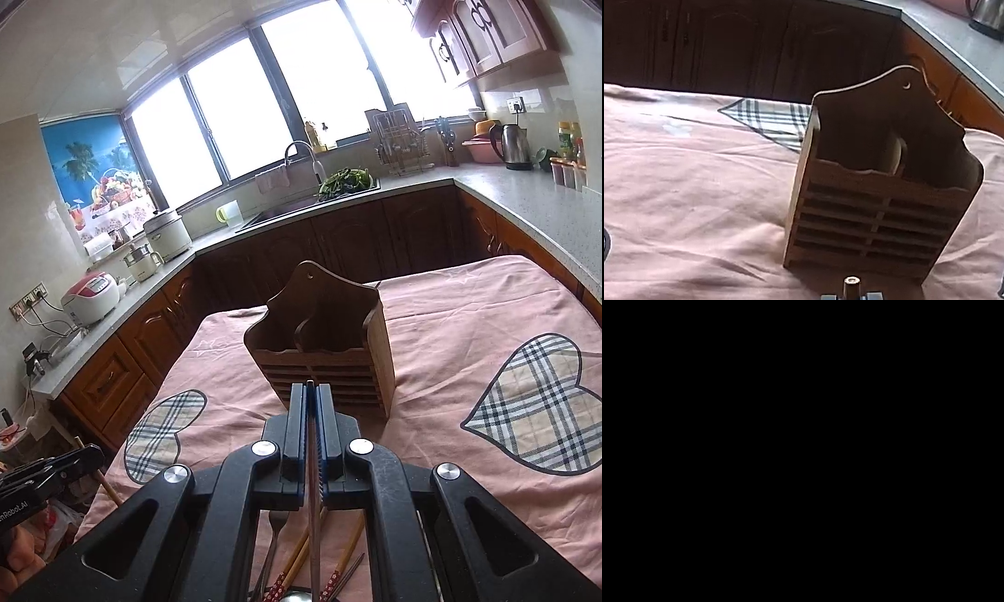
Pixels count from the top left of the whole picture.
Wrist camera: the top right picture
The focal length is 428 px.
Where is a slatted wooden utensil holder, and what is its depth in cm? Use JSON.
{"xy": [881, 214], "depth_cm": 35.7}
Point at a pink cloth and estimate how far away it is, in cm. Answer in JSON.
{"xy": [660, 186], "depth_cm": 41.3}
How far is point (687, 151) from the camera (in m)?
0.473
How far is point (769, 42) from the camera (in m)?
1.315
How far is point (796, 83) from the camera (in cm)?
143.1
